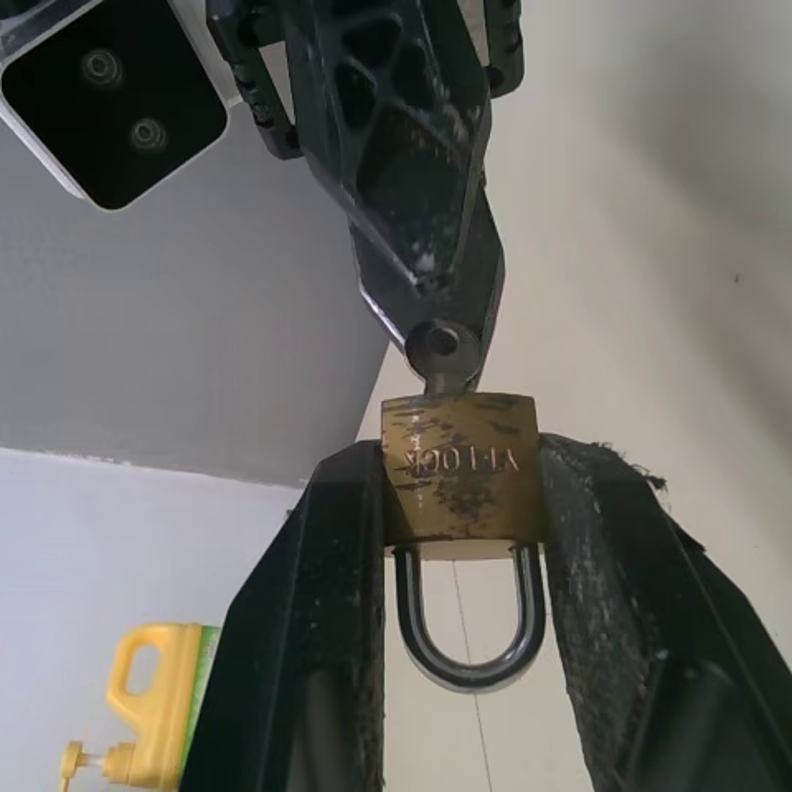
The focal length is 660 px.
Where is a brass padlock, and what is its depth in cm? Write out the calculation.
Position in the image: (461, 452)
Endpoints: (388, 478), (540, 473)
Size in the image = √((540 - 388)² + (478 - 473)²) = 152 px
Physical size ≈ 2.1 cm
Depth = focal length · physical size / size in the image = 660 · 2.1 / 152 = 9.1 cm
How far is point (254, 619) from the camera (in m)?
0.064
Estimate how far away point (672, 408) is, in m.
0.230
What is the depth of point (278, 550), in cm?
7.3
